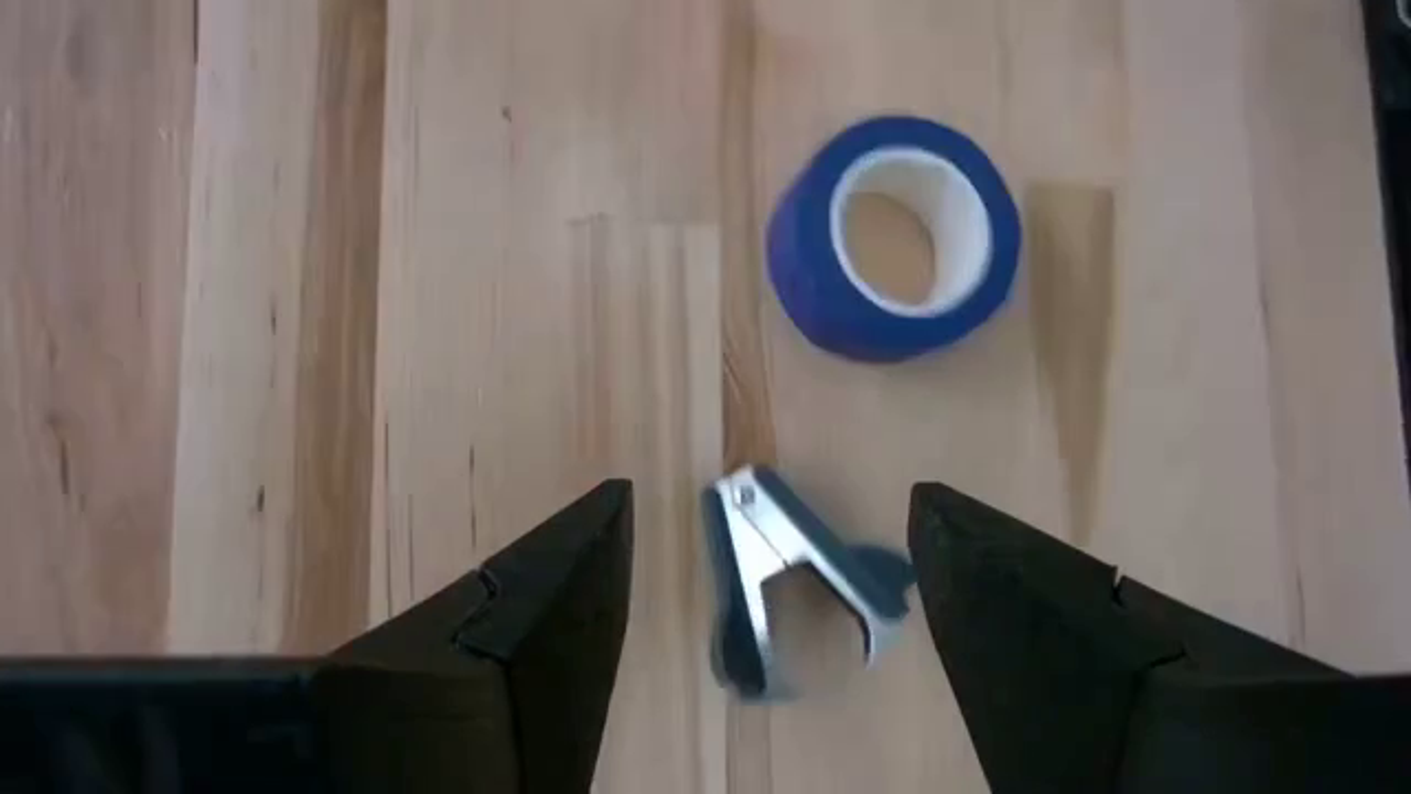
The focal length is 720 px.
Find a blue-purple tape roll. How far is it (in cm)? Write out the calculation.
Position in the image: (905, 157)
Edges: (779, 296), (1003, 183)
Apparent size = √((1003 - 779)² + (296 - 183)²) = 251 px
Physical size ≈ 6.5 cm
Distance = focal length × physical size / apparent size = 720 × 6.5 / 251 = 18.6 cm
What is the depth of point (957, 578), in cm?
8.9
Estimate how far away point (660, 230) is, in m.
0.19
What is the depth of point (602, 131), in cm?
19.4
